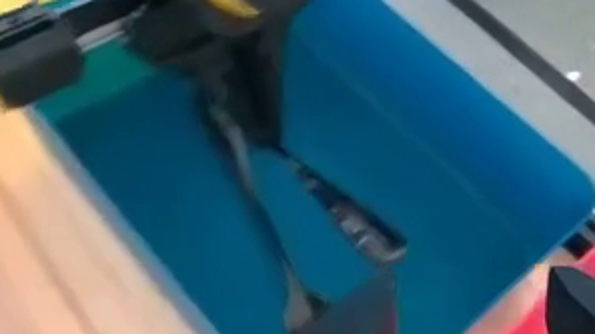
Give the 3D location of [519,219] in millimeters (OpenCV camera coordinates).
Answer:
(125, 29, 349)

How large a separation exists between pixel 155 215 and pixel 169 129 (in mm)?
57

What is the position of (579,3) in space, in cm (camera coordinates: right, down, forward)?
(85.0, -49.9, 184.9)

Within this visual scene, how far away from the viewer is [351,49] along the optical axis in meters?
0.402

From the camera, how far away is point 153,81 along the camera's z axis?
1.332ft

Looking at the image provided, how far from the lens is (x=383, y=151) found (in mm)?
384

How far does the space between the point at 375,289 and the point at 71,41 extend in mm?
198

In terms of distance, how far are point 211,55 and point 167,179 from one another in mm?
99

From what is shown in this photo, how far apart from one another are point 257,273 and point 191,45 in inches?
4.68

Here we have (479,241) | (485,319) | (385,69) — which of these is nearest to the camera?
(485,319)

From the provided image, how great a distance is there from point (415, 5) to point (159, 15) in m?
1.604

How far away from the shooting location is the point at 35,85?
259mm

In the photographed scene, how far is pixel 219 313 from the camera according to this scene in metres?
0.320

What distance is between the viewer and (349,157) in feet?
1.250

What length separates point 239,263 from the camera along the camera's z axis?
0.337 meters

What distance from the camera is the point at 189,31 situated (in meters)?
0.273

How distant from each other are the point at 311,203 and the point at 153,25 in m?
0.132

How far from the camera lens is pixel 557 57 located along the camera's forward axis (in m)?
1.695

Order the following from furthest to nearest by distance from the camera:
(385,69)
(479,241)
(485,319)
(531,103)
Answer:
(531,103)
(385,69)
(479,241)
(485,319)

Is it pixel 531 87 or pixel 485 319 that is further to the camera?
pixel 531 87

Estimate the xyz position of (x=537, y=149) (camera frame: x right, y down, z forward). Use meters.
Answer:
(0.124, -0.009, 0.319)

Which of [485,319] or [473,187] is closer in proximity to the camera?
[485,319]

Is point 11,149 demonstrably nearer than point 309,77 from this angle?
Yes
